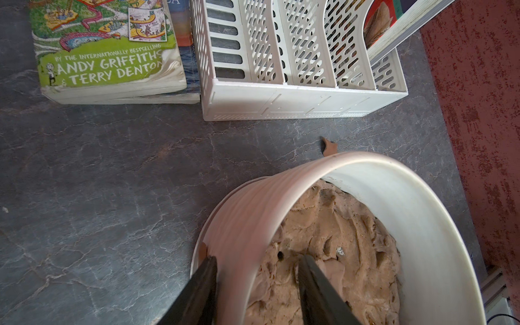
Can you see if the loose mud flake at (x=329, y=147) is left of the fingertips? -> nope
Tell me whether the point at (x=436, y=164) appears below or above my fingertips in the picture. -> above
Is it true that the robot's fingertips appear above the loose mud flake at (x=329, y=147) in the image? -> nope
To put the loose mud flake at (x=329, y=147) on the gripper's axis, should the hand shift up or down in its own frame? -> down
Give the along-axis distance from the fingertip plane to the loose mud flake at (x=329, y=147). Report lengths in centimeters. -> 24.6
